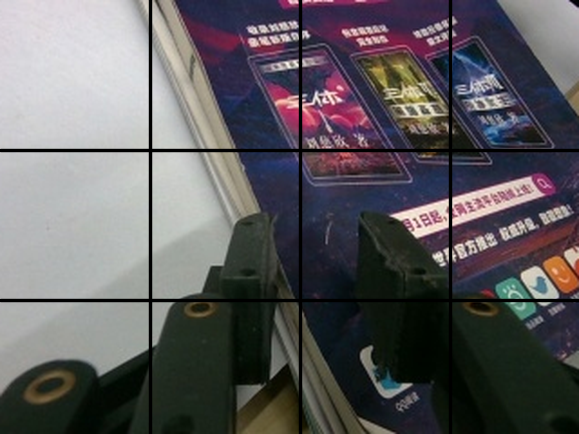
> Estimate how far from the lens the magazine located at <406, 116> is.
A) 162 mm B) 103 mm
A
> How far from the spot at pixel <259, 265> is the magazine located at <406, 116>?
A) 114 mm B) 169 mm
A
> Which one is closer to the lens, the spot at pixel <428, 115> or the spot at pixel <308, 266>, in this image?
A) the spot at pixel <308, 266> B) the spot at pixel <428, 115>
A
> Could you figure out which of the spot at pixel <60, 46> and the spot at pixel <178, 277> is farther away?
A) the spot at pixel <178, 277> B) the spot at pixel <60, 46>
B
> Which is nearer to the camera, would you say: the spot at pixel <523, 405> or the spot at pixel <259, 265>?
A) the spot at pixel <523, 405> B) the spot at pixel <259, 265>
A
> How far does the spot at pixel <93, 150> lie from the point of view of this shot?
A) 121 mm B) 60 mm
A
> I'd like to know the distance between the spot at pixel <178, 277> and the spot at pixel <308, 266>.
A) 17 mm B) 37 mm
B
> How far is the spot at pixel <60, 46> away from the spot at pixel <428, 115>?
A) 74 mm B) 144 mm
B
